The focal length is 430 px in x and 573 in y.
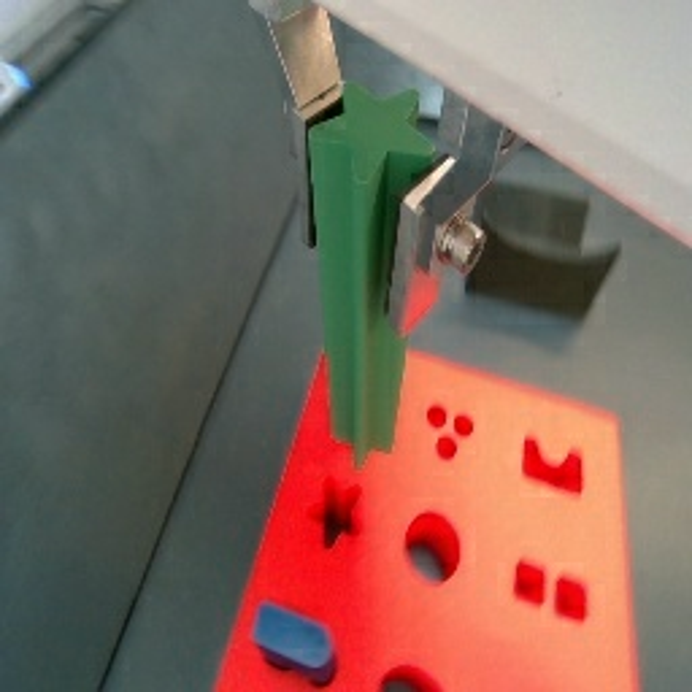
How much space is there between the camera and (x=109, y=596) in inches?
11.45

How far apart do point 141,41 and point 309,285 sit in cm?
22.8

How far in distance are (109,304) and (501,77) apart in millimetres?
325

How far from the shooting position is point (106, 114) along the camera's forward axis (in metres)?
0.349

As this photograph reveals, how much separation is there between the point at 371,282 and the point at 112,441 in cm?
25.1

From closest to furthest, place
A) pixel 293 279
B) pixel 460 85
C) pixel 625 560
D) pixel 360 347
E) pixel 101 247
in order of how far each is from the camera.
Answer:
pixel 460 85 < pixel 360 347 < pixel 625 560 < pixel 101 247 < pixel 293 279

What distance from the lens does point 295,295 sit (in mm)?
441

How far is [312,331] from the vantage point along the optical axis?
0.420 metres

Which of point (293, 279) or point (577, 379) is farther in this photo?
point (293, 279)

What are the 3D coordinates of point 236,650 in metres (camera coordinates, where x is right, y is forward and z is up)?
(-0.060, 0.248, -0.133)

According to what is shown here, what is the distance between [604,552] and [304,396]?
9.56 inches

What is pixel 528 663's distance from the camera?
0.244m

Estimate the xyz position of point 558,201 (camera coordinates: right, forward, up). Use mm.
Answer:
(241, 459, 121)

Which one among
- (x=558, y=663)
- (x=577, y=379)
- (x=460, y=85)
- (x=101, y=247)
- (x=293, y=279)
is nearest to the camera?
(x=460, y=85)

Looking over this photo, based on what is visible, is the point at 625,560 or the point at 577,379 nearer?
the point at 625,560

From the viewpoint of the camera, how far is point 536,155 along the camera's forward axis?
0.551 metres

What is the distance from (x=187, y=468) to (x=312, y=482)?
122 mm

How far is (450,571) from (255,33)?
18.73 inches

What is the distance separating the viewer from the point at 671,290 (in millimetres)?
442

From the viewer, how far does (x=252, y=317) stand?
0.427 metres

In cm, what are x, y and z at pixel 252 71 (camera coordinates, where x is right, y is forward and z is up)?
(-9.7, 48.0, 23.8)

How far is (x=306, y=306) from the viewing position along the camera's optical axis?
1.424 ft

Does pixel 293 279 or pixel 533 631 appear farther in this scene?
pixel 293 279
